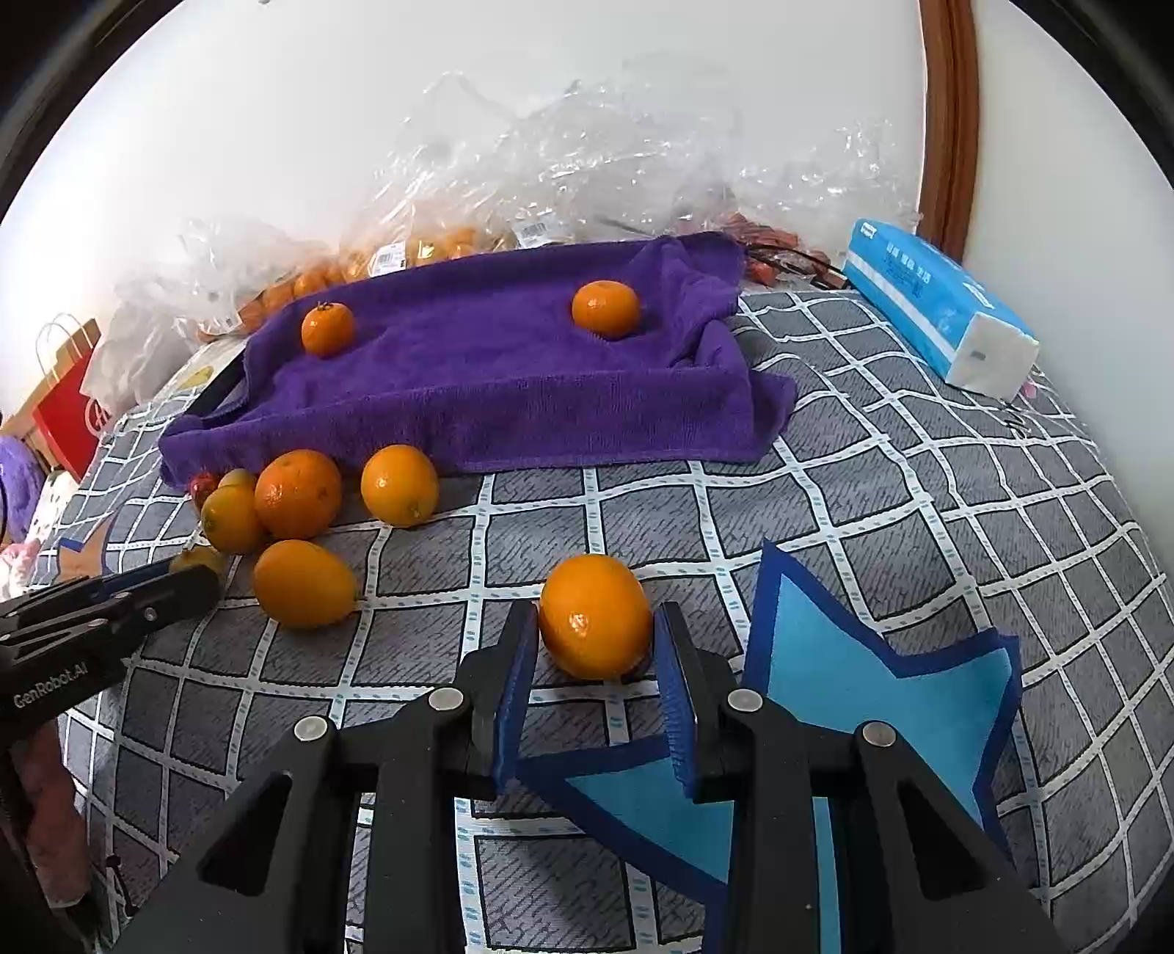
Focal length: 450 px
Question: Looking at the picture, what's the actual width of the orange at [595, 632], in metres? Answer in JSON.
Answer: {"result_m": 0.028}

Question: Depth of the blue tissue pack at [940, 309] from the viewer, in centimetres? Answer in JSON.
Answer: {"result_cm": 19.6}

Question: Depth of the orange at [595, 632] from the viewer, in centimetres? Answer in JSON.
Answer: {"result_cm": 10.0}

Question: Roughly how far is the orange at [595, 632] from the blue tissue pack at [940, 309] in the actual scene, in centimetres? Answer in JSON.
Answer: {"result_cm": 27.1}

